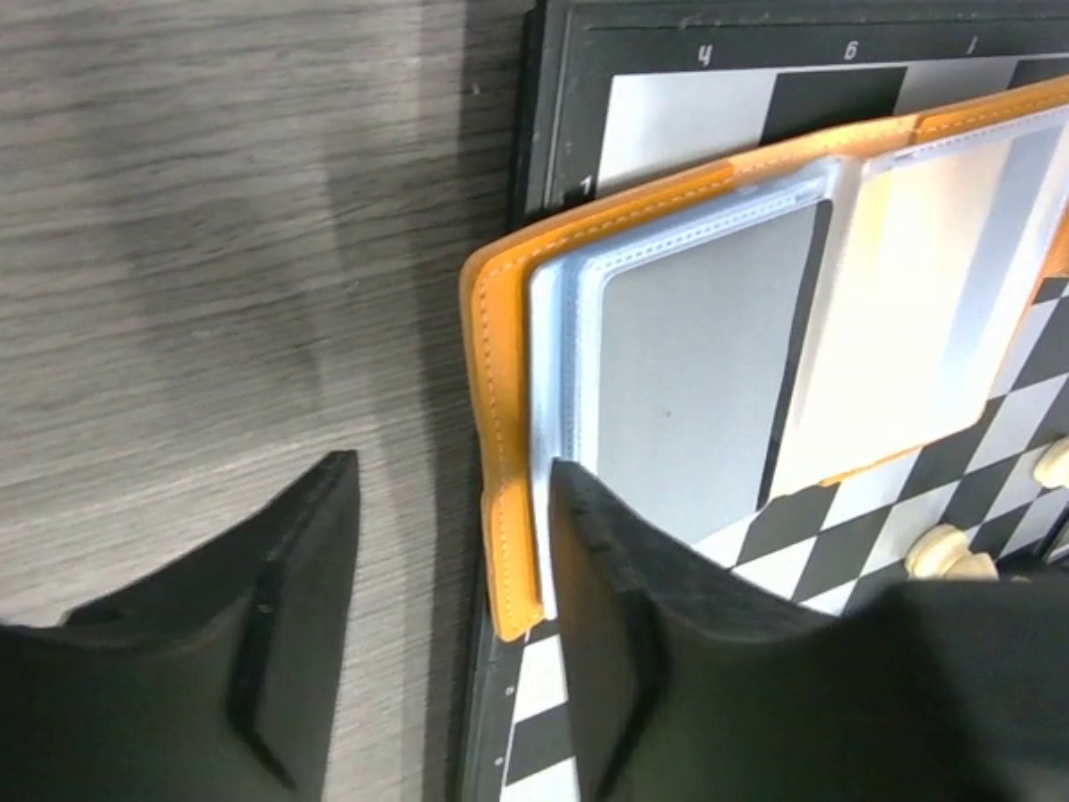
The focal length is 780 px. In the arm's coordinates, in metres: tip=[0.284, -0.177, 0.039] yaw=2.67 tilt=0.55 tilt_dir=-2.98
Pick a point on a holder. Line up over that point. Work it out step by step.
Holder: pixel (504, 462)
Spot straight below the gripper: (398, 405)
Gap right in the picture ≈ 0.010 m
Gap up in the picture ≈ 0.001 m
Picture right, in the arm's axes = (cos(yaw), sin(yaw)) = (cos(2.67), sin(2.67)) = (-0.891, 0.454)
Picture up, in the arm's axes = (-sin(yaw), cos(yaw)) = (-0.454, -0.891)
Move = gap right * picture right + gap up * picture up = 0.010 * (-0.891, 0.454) + 0.001 * (-0.454, -0.891) = (-0.009, 0.004) m
New position = tip + move = (0.284, -0.177) + (-0.009, 0.004) = (0.275, -0.173) m
Length of the move = sqrt((-0.009)^2 + 0.004^2) = 0.010 m
Already lined up (within 0.02 m)? 0.010 < 0.02, so yes
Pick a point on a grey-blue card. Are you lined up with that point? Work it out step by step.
Grey-blue card: pixel (699, 373)
Spot straight below the gripper: (398, 405)
Gap right in the picture ≈ 0.050 m
Gap up in the picture ≈ 0.013 m
Picture right, in the arm's axes = (cos(yaw), sin(yaw)) = (cos(2.67), sin(2.67)) = (-0.891, 0.454)
Picture up, in the arm's axes = (-sin(yaw), cos(yaw)) = (-0.454, -0.891)
Move = gap right * picture right + gap up * picture up = 0.050 * (-0.891, 0.454) + 0.013 * (-0.454, -0.891) = (-0.050, 0.011) m
New position = tip + move = (0.284, -0.177) + (-0.050, 0.011) = (0.234, -0.166) m
Length of the move = sqrt((-0.050)^2 + 0.011^2) = 0.051 m
Lined up (within 0.02 m)? 0.051 >= 0.02, so no
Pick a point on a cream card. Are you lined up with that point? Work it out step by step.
Cream card: pixel (923, 312)
Spot straight below the gripper: (398, 405)
Gap right in the picture ≈ 0.115 m
Gap up in the picture ≈ 0.014 m
Picture right, in the arm's axes = (cos(yaw), sin(yaw)) = (cos(2.67), sin(2.67)) = (-0.891, 0.454)
Picture up, in the arm's axes = (-sin(yaw), cos(yaw)) = (-0.454, -0.891)
Move = gap right * picture right + gap up * picture up = 0.115 * (-0.891, 0.454) + 0.014 * (-0.454, -0.891) = (-0.109, 0.040) m
New position = tip + move = (0.284, -0.177) + (-0.109, 0.040) = (0.175, -0.137) m
Length of the move = sqrt((-0.109)^2 + 0.040^2) = 0.116 m
Lined up (within 0.02 m)? 0.116 >= 0.02, so no
